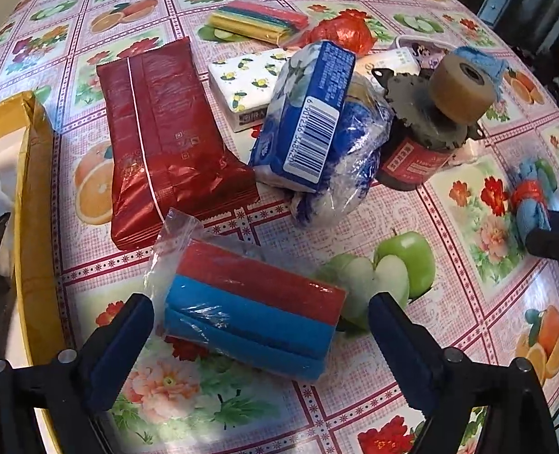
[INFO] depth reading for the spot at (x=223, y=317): 11.8 centimeters.
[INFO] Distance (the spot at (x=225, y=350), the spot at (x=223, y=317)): 1.6 centimeters.
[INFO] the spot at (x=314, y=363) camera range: 11.5 centimeters.
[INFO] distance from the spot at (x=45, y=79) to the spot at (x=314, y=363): 33.7 centimeters.
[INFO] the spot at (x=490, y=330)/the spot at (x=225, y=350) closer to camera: The spot at (x=225, y=350).
